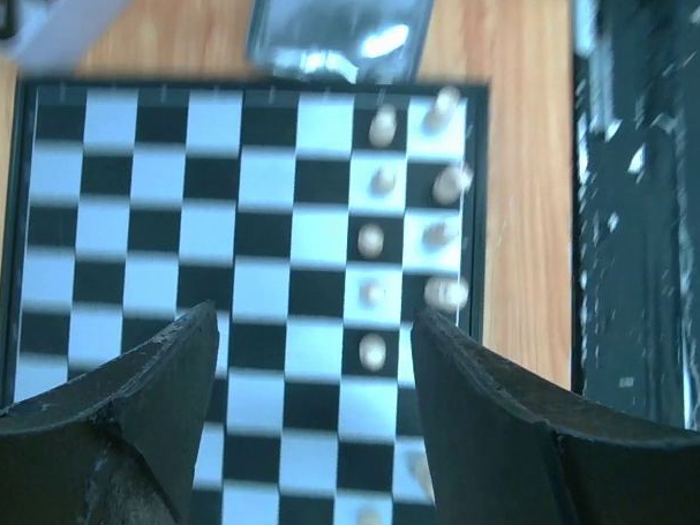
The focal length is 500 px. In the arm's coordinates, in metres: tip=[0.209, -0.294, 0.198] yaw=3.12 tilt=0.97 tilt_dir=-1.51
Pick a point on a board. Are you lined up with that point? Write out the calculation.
Board: at (193, 200)
Going straight down, the gripper lands at: (344, 304)
Gap right in the picture ~ -0.098 m
Gap up in the picture ~ 0.066 m
Picture right, in the arm's axes = (cos(yaw), sin(yaw)) = (cos(3.12), sin(3.12)) = (-1.000, 0.022)
Picture up, in the arm's axes = (-sin(yaw), cos(yaw)) = (-0.022, -1.000)
Move = gap right * picture right + gap up * picture up = -0.098 * (-1.000, 0.022) + 0.066 * (-0.022, -1.000) = (0.097, -0.068) m
Goal = tip + move = (0.209, -0.294) + (0.097, -0.068) = (0.306, -0.362) m
Distance to move = sqrt(0.097**2 + (-0.068)**2) = 0.118 m
Lined up (within 0.02 m)? 0.118 >= 0.02, so no
